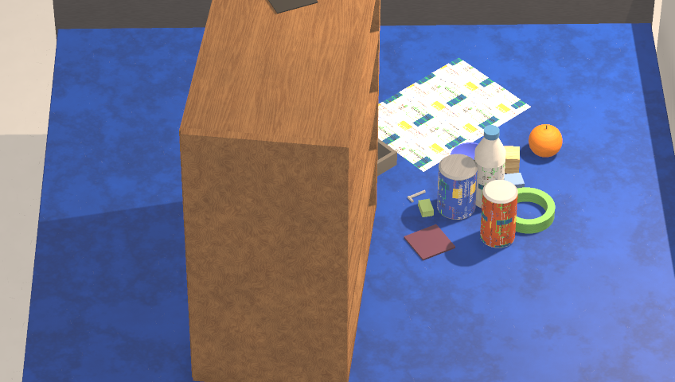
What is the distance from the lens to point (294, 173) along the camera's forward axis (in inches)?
161.50

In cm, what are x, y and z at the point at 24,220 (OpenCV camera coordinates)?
(-71.5, 6.6, 569.7)

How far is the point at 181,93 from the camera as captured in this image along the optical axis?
505.9cm

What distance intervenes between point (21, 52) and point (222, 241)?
80.77 inches

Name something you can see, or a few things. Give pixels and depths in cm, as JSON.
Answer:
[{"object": "tile", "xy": [429, 242], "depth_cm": 473.0}, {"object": "bottle", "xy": [489, 160], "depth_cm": 472.2}]

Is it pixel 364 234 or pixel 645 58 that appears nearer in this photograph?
pixel 364 234

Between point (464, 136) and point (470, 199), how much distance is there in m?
0.244

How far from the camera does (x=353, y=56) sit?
13.859 feet

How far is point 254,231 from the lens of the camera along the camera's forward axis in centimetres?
420.2

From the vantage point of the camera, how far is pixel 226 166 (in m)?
4.111

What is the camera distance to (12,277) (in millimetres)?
5558

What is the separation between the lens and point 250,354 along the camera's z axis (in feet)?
14.447

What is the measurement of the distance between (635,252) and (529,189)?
0.809ft

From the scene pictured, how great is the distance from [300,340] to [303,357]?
0.044 m

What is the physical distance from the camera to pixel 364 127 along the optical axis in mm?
4523

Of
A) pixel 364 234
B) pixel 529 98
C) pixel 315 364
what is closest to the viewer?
pixel 315 364

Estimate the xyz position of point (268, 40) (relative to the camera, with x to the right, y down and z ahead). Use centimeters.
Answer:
(-11.7, -25.7, 425.7)

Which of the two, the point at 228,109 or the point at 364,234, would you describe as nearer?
the point at 228,109
